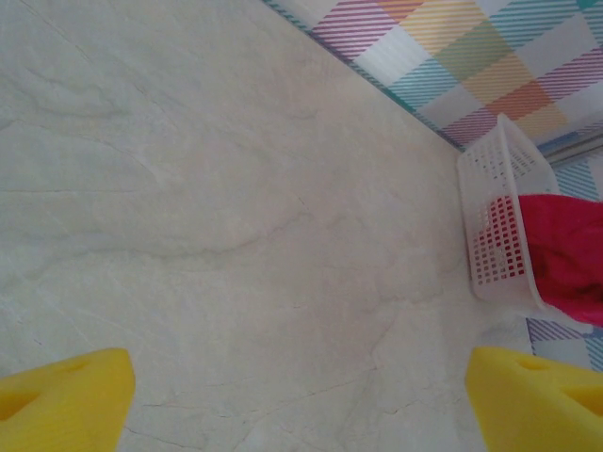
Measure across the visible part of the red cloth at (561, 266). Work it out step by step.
Physical size ~ 15.5 cm
Edge pixels: (561, 196), (561, 309)
Size in the image = 309 - 196 = 113 px
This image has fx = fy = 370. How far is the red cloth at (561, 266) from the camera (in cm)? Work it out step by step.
Depth = focal length * physical size / size in the image = 370 * 15.5 / 113 = 50.8 cm
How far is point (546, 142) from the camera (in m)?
0.780
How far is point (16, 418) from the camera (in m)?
0.060
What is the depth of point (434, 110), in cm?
68.3
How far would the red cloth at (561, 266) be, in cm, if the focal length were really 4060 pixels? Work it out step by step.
Depth = focal length * physical size / size in the image = 4060 * 15.5 / 113 = 556.9 cm
